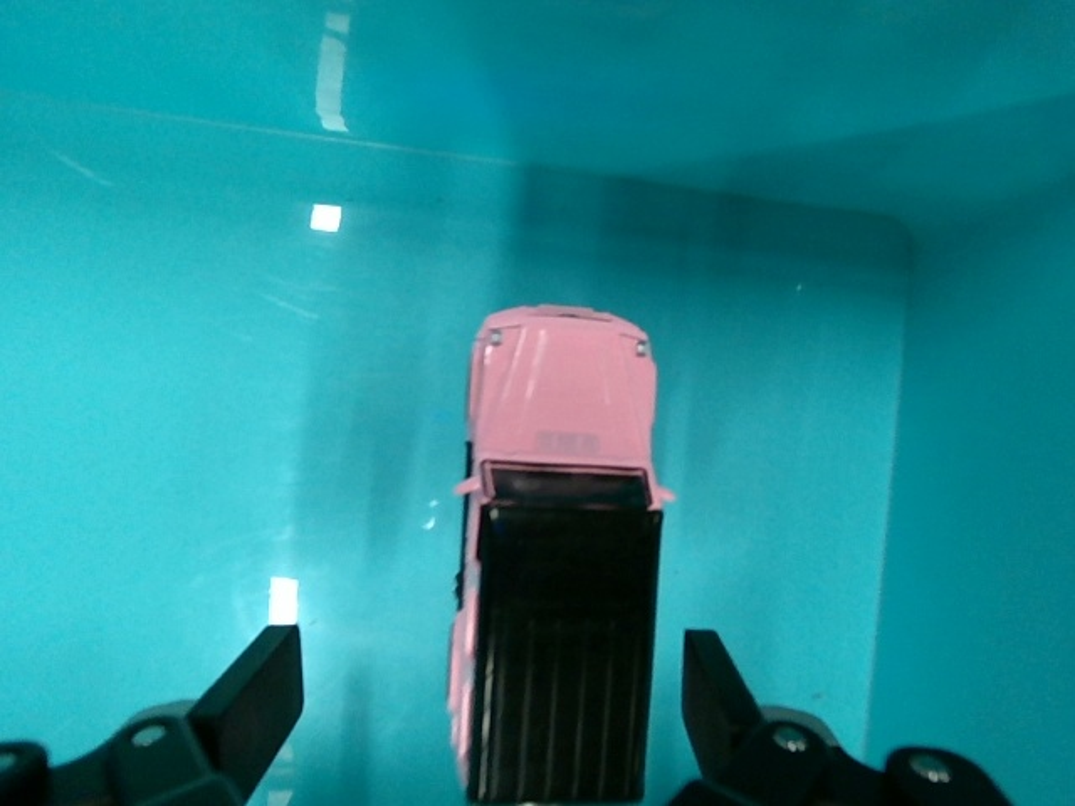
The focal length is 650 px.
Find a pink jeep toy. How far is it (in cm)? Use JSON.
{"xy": [550, 672], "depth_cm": 15.0}
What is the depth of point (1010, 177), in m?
0.18
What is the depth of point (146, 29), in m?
0.15
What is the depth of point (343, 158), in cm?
19.9
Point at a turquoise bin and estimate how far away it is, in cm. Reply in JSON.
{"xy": [274, 209], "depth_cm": 19.7}
